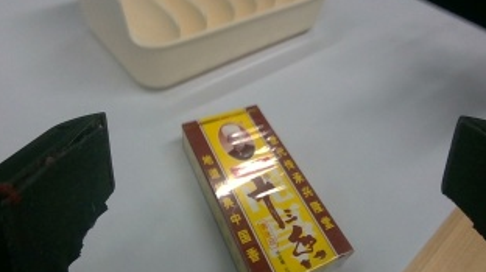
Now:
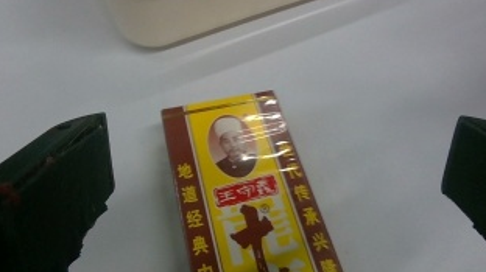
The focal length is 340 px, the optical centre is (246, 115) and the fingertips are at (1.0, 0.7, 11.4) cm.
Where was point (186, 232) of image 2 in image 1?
[216, 197]
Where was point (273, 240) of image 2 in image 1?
[276, 194]
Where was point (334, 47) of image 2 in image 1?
[292, 76]
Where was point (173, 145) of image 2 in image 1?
[195, 145]
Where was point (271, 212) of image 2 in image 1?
[271, 178]
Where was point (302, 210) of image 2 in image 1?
[292, 175]
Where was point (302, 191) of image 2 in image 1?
[289, 163]
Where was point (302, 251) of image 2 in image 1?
[296, 198]
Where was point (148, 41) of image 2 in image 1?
[159, 82]
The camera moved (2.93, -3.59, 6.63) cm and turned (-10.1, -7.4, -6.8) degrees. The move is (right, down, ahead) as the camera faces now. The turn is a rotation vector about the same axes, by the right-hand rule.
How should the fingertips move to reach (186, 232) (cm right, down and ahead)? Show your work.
Same point in image 1: (216, 197)
Lens distortion: small
Without the rotation = (216, 197) rotated by (10.1, 7.4, 6.8) degrees = (254, 134)
Parallax in y = 134 - 232 = -98 px
Pixels from centre = 134 - 115 = 19 px
Depth = (focal length · move down - pixels from centre · move ahead) / parallax = (340 · (-3.59) - 19 · 6.63) / (-98) = (-1220.6 - 125.97) / (-98) = -1346.57 / (-98) = 13.7 cm
Right of the camera = (x - centre x) · depth / focal length = (186 - 246) · 13.7 / 340 = -2.4 cm
Down from the camera = (y - centre y) · depth / focal length = (232 - 115) · 13.7 / 340 = 4.7 cm
From the fingertips = (right, down, depth) - fingertips = (-2.4, 4.7, 13.7) - (1.0, 0.7, 11.4) = (-3.4, 4.0, 2.3) cm
Would the fingertips close on that exact spot? no
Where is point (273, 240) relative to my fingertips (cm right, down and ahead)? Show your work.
Same point in image 1: (276, 194)
Lens distortion: small
Without the rotation = (276, 194) rotated by (10.1, 7.4, 6.8) degrees = (314, 139)
Parallax in y = 139 - 240 = -101 px
Pixels from centre = 139 - 115 = 24 px
Depth = (focal length · move down - pixels from centre · move ahead) / parallax = (340 · (-3.59) - 24 · 6.63) / (-101) = (-1220.6 - 159.12) / (-101) = -1379.72 / (-101) = 13.7 cm
Right of the camera = (x - centre x) · depth / focal length = (273 - 246) · 13.7 / 340 = 1.1 cm
Down from the camera = (y - centre y) · depth / focal length = (240 - 115) · 13.7 / 340 = 5.0 cm
From the fingertips = (right, down, depth) - fingertips = (1.1, 5.0, 13.7) - (1.0, 0.7, 11.4) = (0.1, 4.3, 2.3) cm
Would the fingertips close on that exact spot? no
